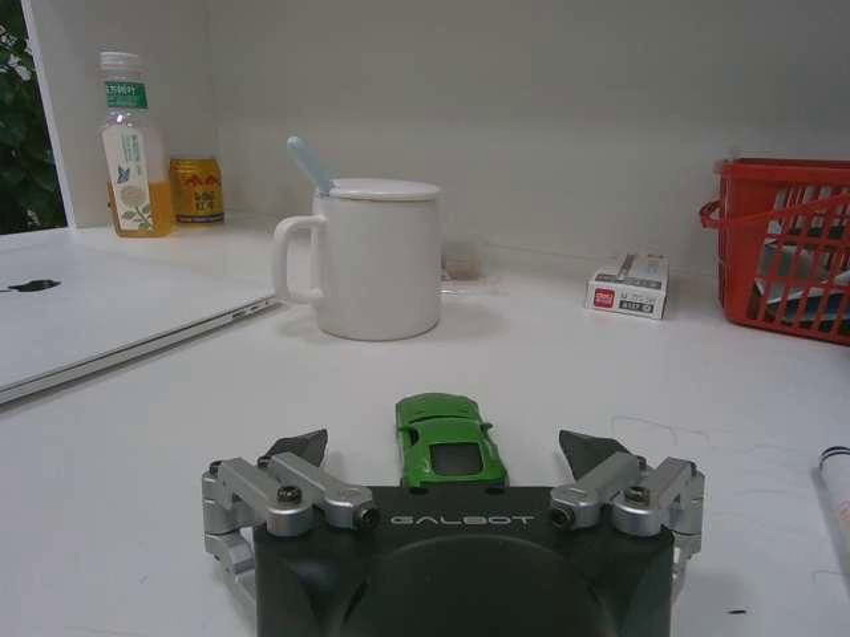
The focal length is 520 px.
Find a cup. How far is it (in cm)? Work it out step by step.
Pixel: (373, 228)
Edge pixels: (272, 260), (440, 260)
Apparent size = 440 - 272 = 168 px
True size ≈ 10.8 cm
Distance = focal length * true size / apparent size = 520 * 10.8 / 168 = 33.4 cm
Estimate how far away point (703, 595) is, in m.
0.157
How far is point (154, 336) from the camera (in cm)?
31.3
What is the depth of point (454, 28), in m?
0.586
